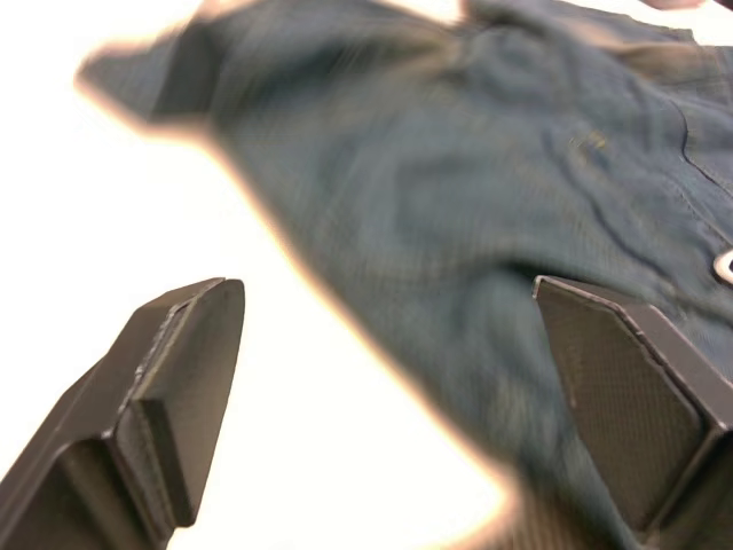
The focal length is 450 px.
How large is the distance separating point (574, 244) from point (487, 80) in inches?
5.58

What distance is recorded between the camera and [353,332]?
0.172 metres

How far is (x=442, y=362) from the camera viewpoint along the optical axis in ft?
0.536

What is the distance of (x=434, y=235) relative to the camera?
0.192 metres

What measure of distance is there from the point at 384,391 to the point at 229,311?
0.086 meters

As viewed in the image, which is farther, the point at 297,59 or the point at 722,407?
the point at 297,59

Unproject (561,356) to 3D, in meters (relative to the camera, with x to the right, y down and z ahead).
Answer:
(0.040, 0.016, 0.089)

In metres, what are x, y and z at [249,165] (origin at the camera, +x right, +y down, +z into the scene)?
(-0.053, -0.051, 0.210)

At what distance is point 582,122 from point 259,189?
8.68 inches

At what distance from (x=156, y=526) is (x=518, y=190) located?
8.33 inches

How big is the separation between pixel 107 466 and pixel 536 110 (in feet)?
1.006

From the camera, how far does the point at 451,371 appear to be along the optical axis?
0.162 m

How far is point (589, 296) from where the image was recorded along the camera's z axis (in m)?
0.081

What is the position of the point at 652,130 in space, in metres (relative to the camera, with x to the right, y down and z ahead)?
(0.198, -0.099, 0.302)

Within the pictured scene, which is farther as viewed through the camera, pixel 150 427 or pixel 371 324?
pixel 371 324

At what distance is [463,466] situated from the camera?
150mm

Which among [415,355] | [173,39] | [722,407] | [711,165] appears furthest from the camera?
[711,165]

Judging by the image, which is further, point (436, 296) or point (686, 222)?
point (686, 222)

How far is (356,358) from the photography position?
0.165 m

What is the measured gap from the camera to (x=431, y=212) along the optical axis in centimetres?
20.1

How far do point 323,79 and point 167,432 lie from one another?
217mm

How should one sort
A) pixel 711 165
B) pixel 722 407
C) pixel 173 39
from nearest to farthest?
pixel 722 407
pixel 173 39
pixel 711 165

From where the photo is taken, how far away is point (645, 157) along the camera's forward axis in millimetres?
284
